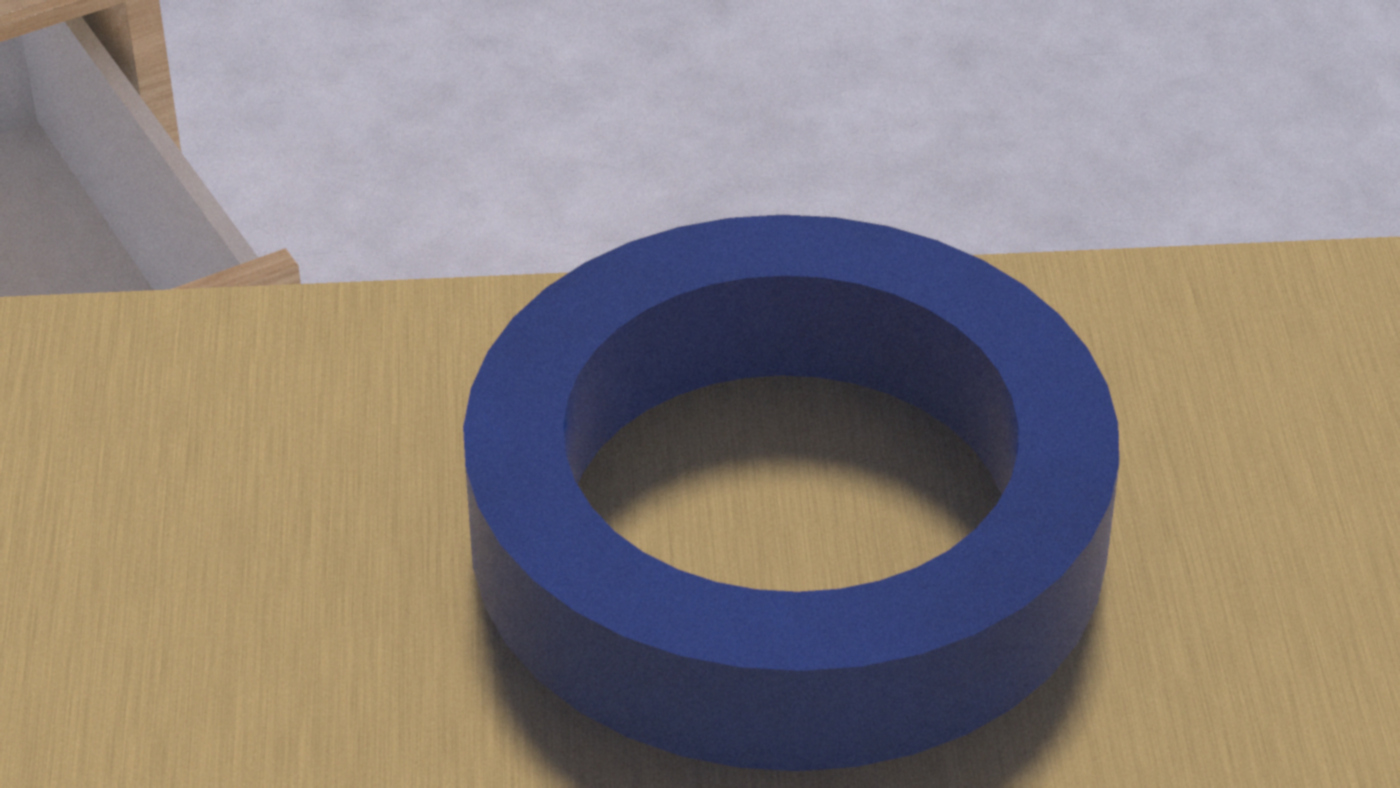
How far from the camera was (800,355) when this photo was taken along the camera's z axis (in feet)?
1.849

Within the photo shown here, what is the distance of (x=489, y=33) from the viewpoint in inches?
82.55

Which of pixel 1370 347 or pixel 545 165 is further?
pixel 545 165

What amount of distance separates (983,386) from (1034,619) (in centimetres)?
5.7

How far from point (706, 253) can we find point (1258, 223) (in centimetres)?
144.2

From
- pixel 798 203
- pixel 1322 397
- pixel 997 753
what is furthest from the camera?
pixel 798 203

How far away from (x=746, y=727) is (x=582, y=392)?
0.242ft

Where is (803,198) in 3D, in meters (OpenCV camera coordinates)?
(0.065, -0.123, 1.971)

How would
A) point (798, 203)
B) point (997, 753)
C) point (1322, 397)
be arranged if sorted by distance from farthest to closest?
point (798, 203) → point (1322, 397) → point (997, 753)

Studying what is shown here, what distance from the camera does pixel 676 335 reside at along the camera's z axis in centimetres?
55.3

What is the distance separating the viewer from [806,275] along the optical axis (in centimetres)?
55.1

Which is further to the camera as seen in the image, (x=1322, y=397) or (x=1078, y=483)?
(x=1322, y=397)

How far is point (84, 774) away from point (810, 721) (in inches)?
4.57

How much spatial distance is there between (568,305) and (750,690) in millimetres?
90

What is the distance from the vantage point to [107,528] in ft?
1.770

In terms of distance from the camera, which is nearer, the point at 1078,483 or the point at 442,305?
the point at 1078,483

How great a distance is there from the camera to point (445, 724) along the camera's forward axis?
19.96 inches

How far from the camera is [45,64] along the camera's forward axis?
145.3 centimetres

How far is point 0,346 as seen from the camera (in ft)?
1.881

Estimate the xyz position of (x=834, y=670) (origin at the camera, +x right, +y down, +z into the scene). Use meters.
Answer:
(0.021, 0.043, 0.484)

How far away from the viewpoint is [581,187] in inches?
77.91

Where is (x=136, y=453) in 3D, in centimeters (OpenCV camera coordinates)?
(-9.9, 1.0, 55.3)
